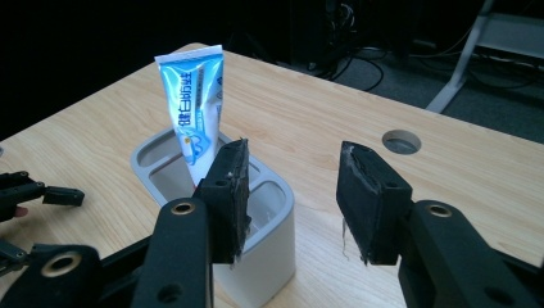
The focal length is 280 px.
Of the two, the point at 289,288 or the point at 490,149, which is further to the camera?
the point at 490,149

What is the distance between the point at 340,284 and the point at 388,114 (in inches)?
10.42

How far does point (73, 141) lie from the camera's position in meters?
0.449

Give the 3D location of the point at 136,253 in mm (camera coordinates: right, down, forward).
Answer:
(-32, 24, 66)

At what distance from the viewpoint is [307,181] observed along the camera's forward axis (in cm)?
34.5

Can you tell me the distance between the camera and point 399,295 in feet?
0.801

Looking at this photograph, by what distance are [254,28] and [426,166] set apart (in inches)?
57.71

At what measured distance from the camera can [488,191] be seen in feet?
1.014

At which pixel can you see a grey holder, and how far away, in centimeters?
(276, 250), 20.1 centimeters

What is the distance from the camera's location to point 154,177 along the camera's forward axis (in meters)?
0.230

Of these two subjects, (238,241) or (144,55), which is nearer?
(238,241)

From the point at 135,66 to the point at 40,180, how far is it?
0.705 meters

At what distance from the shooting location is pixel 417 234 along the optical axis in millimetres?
65

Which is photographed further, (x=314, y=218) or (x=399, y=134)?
(x=399, y=134)

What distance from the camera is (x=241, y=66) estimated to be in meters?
0.568

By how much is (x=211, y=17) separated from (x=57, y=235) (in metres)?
1.226

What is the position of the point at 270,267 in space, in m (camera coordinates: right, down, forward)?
(-0.001, 0.085, 0.209)

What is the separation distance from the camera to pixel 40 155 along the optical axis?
17.03 inches
